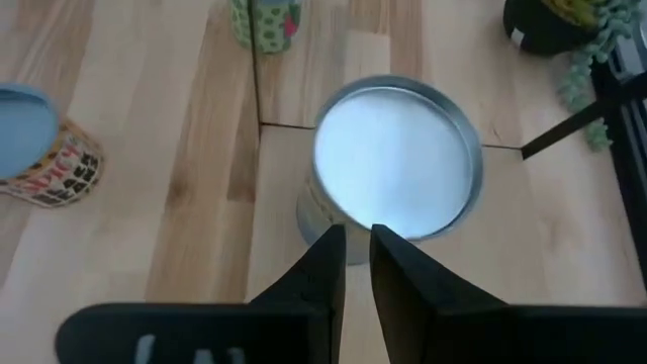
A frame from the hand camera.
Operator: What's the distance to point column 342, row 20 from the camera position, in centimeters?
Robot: Approx. 35.9 centimeters.
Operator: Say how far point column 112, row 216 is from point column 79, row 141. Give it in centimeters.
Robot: Approx. 6.0 centimeters.
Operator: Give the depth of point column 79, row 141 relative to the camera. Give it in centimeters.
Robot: Approx. 21.7 centimeters.
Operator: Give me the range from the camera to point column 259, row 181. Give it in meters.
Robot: Approx. 0.225 meters.
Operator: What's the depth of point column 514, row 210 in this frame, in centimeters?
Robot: Approx. 26.9 centimeters.
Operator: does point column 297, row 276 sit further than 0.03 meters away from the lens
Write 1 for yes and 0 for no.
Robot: 1
